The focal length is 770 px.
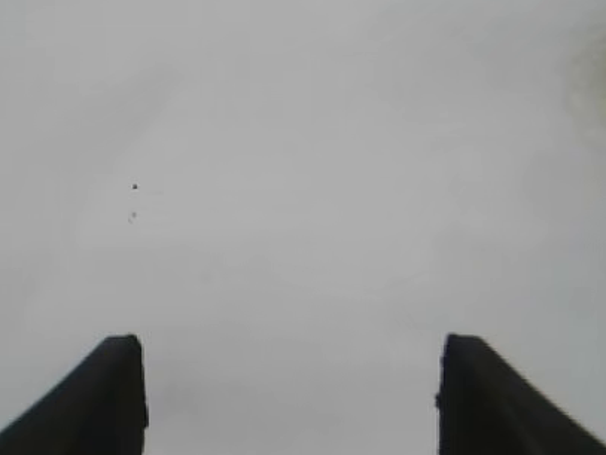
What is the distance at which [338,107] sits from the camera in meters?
0.47

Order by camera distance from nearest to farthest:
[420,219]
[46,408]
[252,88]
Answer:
[46,408] → [420,219] → [252,88]

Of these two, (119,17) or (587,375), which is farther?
(119,17)

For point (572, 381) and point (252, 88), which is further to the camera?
point (252, 88)

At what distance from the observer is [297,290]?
0.39m

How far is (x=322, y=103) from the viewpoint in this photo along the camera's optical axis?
46.9 centimetres

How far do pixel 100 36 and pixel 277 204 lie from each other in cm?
18.5

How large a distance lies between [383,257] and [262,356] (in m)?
0.08

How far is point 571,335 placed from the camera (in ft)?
1.23

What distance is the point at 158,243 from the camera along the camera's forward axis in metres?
0.41

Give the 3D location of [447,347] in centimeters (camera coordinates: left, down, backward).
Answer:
(-6.9, 5.8, -37.2)

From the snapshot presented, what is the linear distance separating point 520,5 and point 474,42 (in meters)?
0.05

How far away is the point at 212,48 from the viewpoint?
49.9 cm

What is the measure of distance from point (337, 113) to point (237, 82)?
0.222 ft

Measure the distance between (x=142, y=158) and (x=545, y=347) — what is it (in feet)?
0.80

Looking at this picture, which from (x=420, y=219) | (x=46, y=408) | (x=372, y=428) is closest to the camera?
(x=46, y=408)

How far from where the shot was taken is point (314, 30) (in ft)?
1.66

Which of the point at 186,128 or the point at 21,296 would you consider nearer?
the point at 21,296

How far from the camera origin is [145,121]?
0.46 meters

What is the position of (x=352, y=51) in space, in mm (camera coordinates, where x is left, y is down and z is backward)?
(-32, -114, -494)

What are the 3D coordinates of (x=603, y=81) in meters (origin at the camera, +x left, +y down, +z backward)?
(-0.183, -0.089, -0.472)

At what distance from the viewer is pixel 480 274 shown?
397mm

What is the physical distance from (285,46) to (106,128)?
127 mm
